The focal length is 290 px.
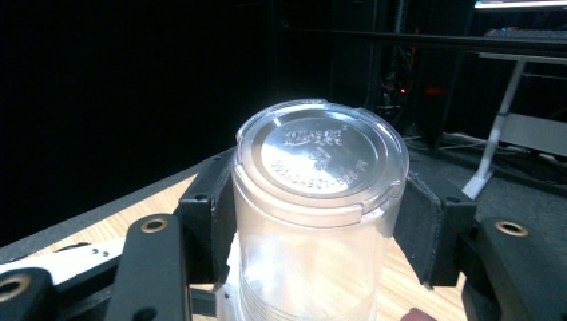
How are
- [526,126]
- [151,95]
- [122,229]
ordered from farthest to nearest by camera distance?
[526,126] > [151,95] > [122,229]

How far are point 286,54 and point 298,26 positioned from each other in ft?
0.501

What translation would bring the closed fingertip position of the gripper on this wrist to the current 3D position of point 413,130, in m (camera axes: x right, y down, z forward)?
(0.930, -0.219, 1.968)

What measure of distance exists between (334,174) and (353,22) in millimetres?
1643

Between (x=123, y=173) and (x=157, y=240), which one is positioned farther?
(x=123, y=173)

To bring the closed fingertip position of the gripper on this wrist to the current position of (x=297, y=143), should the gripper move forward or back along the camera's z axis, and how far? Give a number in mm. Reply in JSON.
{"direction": "back", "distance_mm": 27}

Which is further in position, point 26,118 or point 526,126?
point 526,126

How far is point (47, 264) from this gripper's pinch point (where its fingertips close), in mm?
184

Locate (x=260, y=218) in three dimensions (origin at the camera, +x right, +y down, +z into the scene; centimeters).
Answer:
(-0.6, 1.5, 7.5)

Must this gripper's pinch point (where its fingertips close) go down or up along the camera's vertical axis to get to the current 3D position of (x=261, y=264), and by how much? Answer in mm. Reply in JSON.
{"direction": "down", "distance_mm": 24}

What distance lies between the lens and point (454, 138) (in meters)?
1.951

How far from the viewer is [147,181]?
1227mm

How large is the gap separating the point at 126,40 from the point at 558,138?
1.806 meters

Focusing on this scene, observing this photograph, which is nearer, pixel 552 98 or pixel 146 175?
pixel 146 175

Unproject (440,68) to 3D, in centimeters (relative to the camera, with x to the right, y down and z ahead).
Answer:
(85.5, -49.4, 156.8)

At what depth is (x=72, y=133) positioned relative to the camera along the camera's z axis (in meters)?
0.968

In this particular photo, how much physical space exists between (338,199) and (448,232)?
2.9cm

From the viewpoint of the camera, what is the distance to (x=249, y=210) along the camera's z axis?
7.7 cm

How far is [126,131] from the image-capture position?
109.1 cm

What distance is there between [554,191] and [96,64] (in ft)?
6.911

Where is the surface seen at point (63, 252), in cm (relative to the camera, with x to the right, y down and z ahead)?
(-14.7, 6.2, 19.3)

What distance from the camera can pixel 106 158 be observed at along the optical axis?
3.526 feet

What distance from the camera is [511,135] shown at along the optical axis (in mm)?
1395

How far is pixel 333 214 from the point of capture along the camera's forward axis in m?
0.069

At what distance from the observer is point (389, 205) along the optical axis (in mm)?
75

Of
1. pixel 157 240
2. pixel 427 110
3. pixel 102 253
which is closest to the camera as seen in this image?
pixel 157 240

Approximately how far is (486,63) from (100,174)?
2.081 metres
